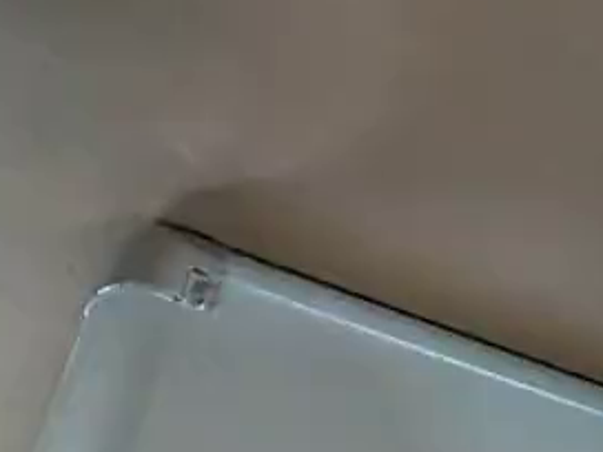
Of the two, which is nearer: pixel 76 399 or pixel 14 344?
pixel 76 399

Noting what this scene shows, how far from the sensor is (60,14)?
0.158m

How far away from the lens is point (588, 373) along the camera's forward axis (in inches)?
8.31

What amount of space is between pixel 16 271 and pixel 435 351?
10.2cm

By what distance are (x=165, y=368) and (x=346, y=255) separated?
52mm

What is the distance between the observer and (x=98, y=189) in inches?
7.39

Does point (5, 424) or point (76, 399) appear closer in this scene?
point (76, 399)

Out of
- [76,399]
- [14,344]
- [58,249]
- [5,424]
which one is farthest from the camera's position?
[5,424]

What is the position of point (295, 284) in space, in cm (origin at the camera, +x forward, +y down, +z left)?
(18.8, 1.3, 0.1)

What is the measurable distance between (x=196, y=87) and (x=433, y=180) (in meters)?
0.051

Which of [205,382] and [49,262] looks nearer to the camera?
[205,382]

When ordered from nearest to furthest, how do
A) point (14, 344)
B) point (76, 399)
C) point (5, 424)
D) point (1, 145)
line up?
point (76, 399), point (1, 145), point (14, 344), point (5, 424)

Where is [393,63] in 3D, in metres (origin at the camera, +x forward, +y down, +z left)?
(0.157, -0.030, -0.017)

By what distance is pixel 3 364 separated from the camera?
23.7 centimetres

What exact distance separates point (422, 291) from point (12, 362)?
11.5 cm

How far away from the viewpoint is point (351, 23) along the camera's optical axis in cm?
15.3

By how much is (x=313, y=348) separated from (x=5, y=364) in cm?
10.4

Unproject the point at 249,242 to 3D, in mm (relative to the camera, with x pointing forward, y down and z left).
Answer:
(193, 4, 12)

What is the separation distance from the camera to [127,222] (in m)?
0.194

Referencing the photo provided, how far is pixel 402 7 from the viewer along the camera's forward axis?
0.149m

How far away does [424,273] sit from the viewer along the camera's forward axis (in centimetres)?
19.4

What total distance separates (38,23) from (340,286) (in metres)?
0.089

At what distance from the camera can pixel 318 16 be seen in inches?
6.00
